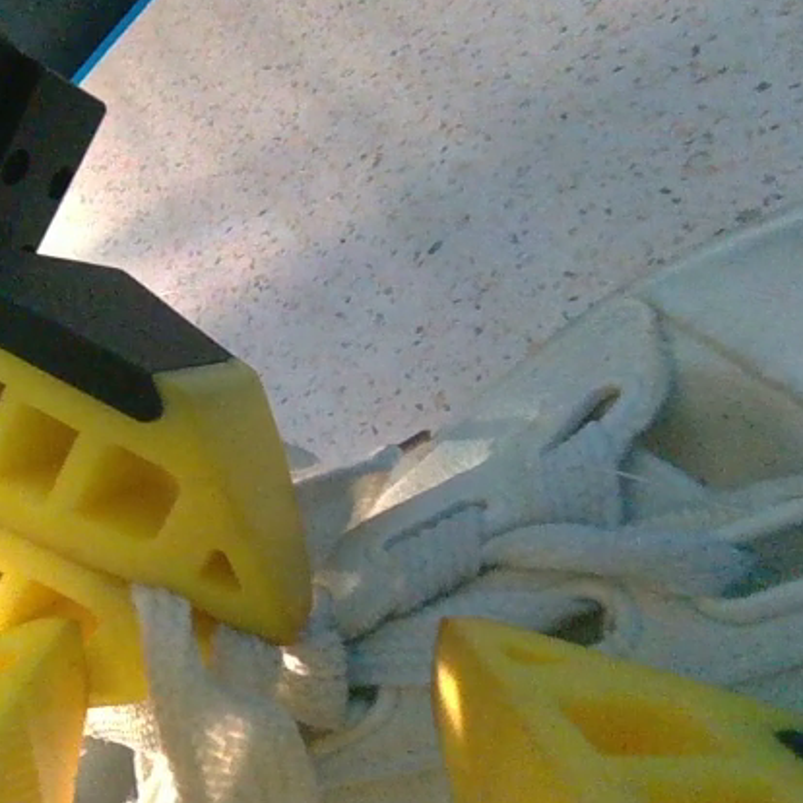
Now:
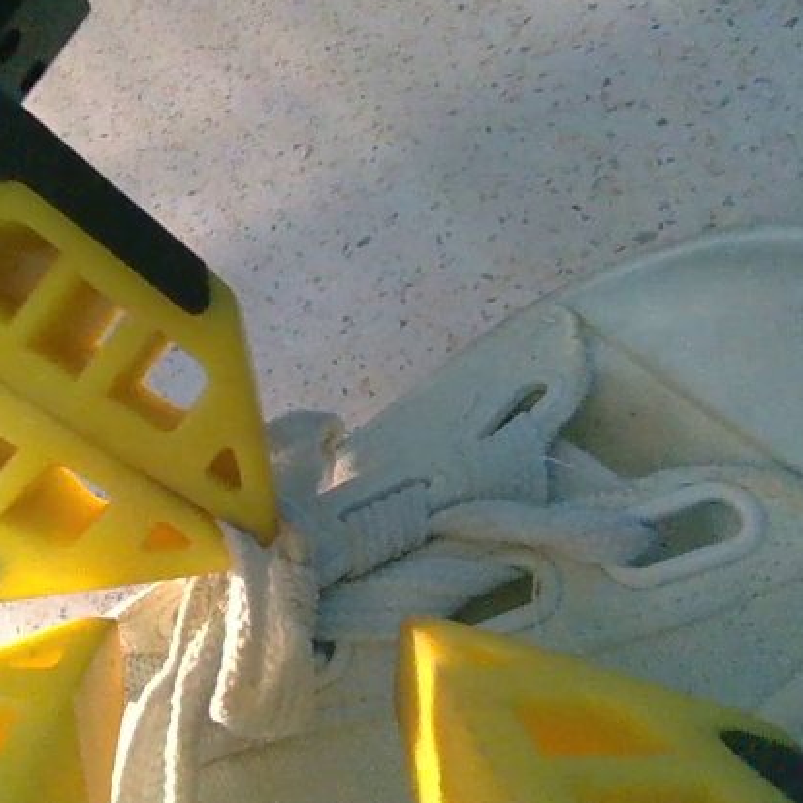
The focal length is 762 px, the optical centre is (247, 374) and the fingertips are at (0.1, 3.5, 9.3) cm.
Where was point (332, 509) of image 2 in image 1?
[377, 537]
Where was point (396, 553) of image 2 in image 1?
[445, 587]
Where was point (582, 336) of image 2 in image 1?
[661, 331]
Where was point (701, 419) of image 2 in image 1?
out of view
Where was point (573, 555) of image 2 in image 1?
[652, 586]
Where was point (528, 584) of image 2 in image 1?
[599, 619]
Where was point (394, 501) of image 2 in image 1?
[445, 528]
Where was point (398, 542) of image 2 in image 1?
[447, 574]
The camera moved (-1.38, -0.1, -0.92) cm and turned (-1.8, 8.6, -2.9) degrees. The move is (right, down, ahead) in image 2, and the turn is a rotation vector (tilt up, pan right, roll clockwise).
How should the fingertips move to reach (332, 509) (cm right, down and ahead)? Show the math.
In image 1: (377, 537)
Lens distortion: small
Corrected for the turn = (377, 537) rotated by (1.8, -8.6, 2.9) degrees = (253, 513)
Shift in x = 253 - 332 = -79 px
Pixels from centre = 253 - 247 = 6 px
Depth = (focal length · move right - pixels from centre · move ahead) / shift = (762 · (-1.38) - 6 · (-0.92)) / (-79) = (-1051.56 - (-5.52)) / (-79) = -1046.04 / (-79) = 13.2 cm
Right of the camera = (x - centre x) · depth / focal length = (332 - 247) · 13.2 / 762 = 1.5 cm
Down from the camera = (y - centre y) · depth / focal length = (509 - 374) · 13.2 / 762 = 2.3 cm
From the fingertips = (right, down, depth) - fingertips = (1.5, 2.3, 13.2) - (0.1, 3.5, 9.3) = (1.4, -1.2, 3.9) cm
Is that point where the fingertips would close? no
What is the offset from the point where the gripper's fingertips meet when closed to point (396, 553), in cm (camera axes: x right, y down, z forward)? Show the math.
In image 1: (445, 587)
Lens distortion: small
Corrected for the turn = (445, 587) rotated by (1.8, -8.6, 2.9) degrees = (316, 563)
Shift in x = 316 - 396 = -80 px
Pixels from centre = 316 - 247 = 69 px
Depth = (focal length · move right - pixels from centre · move ahead) / shift = (762 · (-1.38) - 69 · (-0.92)) / (-80) = (-1051.56 - (-63.48)) / (-80) = -988.08 / (-80) = 12.4 cm
Right of the camera = (x - centre x) · depth / focal length = (396 - 247) · 12.4 / 762 = 2.4 cm
Down from the camera = (y - centre y) · depth / focal length = (553 - 374) · 12.4 / 762 = 2.9 cm
From the fingertips = (right, down, depth) - fingertips = (2.4, 2.9, 12.4) - (0.1, 3.5, 9.3) = (2.3, -0.6, 3.1) cm
Is that point where the fingertips would close? no
